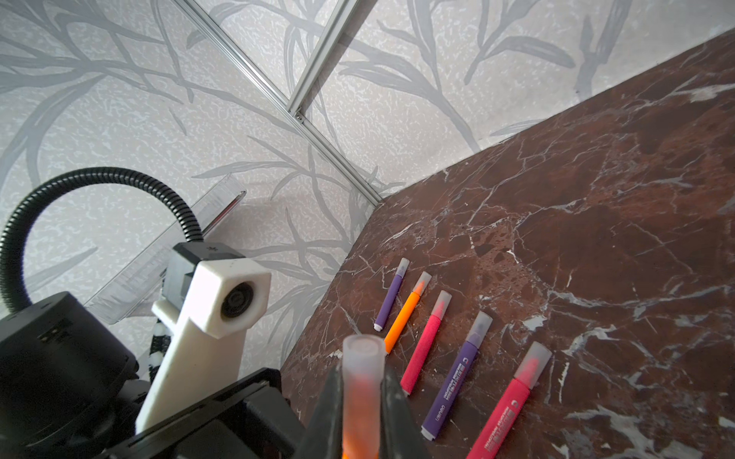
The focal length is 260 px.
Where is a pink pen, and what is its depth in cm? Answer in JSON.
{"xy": [409, 378], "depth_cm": 31.6}
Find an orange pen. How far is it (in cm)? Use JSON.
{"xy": [414, 297], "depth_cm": 40.5}
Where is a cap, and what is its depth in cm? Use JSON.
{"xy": [537, 357], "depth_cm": 22.8}
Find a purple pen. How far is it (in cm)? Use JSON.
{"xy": [463, 362], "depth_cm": 27.6}
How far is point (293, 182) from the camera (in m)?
0.80
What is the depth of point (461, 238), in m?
0.43
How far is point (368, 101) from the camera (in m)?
0.67
